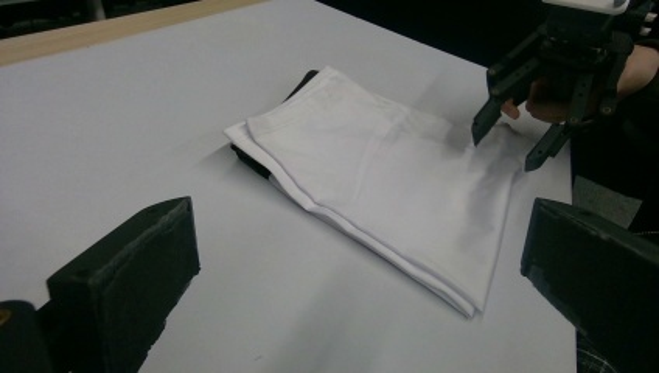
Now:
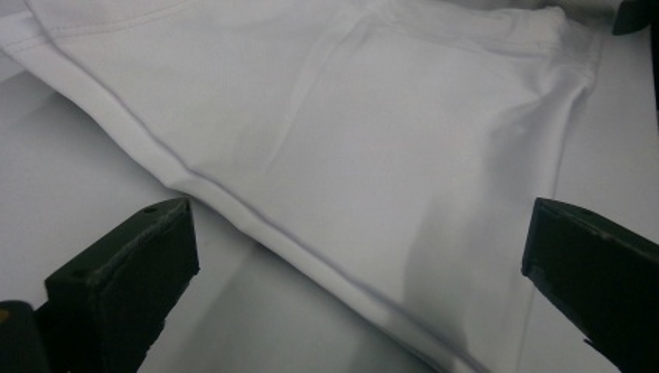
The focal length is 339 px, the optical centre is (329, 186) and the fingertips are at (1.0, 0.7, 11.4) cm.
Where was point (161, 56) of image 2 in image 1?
[292, 144]
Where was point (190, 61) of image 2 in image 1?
[307, 148]
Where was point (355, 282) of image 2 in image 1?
[404, 257]
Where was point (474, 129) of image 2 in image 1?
[459, 190]
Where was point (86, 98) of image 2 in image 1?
[267, 165]
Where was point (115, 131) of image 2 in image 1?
[278, 182]
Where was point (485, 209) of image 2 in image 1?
[468, 231]
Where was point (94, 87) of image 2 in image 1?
[270, 160]
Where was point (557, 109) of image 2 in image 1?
[504, 181]
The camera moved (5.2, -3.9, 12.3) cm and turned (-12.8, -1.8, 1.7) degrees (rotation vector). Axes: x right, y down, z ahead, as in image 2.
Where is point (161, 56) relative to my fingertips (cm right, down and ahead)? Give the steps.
Match in image 1: (292, 144)
Lens distortion: small
Without the rotation = (292, 144) rotated by (12.8, 1.8, -1.7) degrees = (299, 65)
Shift in x = 299 - 161 = 138 px
Pixels from centre = 299 - 329 = -30 px
Depth = (focal length * move right - pixels from centre * move ahead) / shift = (339 * 5.2 - (-30) * 12.3) / 138 = (1762.8 - (-369)) / 138 = 2131.8 / 138 = 15.4 cm
Right of the camera = (x - centre x) * depth / focal length = (161 - 329) * 15.4 / 339 = -7.6 cm
Down from the camera = (y - centre y) * depth / focal length = (56 - 186) * 15.4 / 339 = -5.9 cm
From the fingertips = (right, down, depth) - fingertips = (-7.6, -5.9, 15.4) - (1.0, 0.7, 11.4) = (-8.6, -6.6, 4.0) cm
Between the fingers? no
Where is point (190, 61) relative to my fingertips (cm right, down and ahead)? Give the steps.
Match in image 1: (307, 148)
Lens distortion: small
Without the rotation = (307, 148) rotated by (12.8, 1.8, -1.7) degrees = (315, 69)
Shift in x = 315 - 190 = 125 px
Pixels from centre = 315 - 329 = -14 px
Depth = (focal length * move right - pixels from centre * move ahead) / shift = (339 * 5.2 - (-14) * 12.3) / 125 = (1762.8 - (-172.2)) / 125 = 1935 / 125 = 15.5 cm
Right of the camera = (x - centre x) * depth / focal length = (190 - 329) * 15.5 / 339 = -6.4 cm
Down from the camera = (y - centre y) * depth / focal length = (61 - 186) * 15.5 / 339 = -5.7 cm
From the fingertips = (right, down, depth) - fingertips = (-6.4, -5.7, 15.5) - (1.0, 0.7, 11.4) = (-7.4, -6.4, 4.1) cm
Between the fingers? no
